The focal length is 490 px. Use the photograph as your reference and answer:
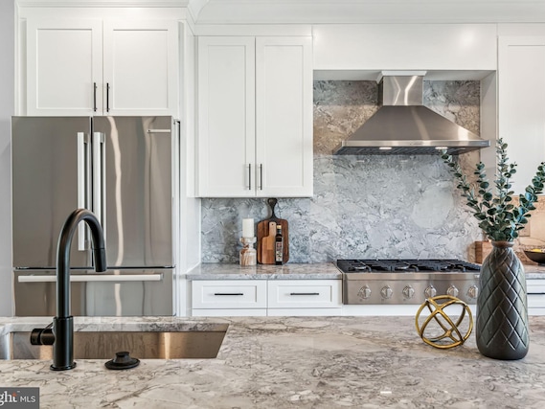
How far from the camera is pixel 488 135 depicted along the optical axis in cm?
329

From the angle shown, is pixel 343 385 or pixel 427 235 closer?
pixel 343 385

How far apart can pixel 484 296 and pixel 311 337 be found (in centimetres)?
48

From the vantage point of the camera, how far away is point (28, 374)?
42.7 inches

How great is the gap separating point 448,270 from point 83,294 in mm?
2120

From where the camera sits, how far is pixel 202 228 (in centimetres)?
352

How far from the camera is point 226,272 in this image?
9.83 ft

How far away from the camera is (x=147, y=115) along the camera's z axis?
9.21 feet

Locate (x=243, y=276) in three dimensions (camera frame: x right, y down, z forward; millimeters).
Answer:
(-171, 428, 2895)

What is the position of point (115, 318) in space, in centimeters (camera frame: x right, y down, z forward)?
(-53, 38, 164)

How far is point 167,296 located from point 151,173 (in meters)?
0.68

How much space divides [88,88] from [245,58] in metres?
0.98

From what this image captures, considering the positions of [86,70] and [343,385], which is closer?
[343,385]

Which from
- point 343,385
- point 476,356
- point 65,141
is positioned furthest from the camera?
point 65,141

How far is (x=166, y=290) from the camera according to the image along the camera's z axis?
2679 mm

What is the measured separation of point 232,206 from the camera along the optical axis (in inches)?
139

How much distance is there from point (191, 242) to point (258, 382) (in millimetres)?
2123

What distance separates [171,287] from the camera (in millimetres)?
2676

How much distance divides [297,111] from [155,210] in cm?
113

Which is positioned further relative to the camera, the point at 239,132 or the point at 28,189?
the point at 239,132

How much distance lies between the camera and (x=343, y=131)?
3.48m

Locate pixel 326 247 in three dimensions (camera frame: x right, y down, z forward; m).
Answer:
(0.39, 0.31, 3.50)

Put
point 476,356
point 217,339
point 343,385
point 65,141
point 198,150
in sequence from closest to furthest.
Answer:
point 343,385 < point 476,356 < point 217,339 < point 65,141 < point 198,150
